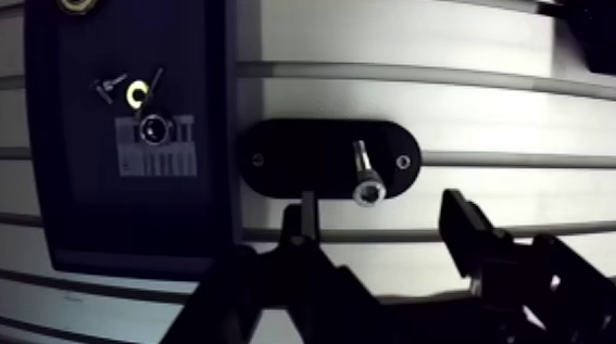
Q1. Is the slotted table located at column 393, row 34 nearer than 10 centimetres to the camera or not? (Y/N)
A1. N

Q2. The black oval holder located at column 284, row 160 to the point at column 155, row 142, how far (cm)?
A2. 7 centimetres

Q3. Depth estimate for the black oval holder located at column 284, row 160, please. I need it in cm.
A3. 23 centimetres

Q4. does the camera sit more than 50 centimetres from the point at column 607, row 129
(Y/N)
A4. N

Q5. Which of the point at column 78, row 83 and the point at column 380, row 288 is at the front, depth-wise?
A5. the point at column 78, row 83

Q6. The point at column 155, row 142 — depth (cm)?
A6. 22 centimetres

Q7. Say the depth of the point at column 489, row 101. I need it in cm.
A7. 24 centimetres

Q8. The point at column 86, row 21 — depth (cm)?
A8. 22 centimetres

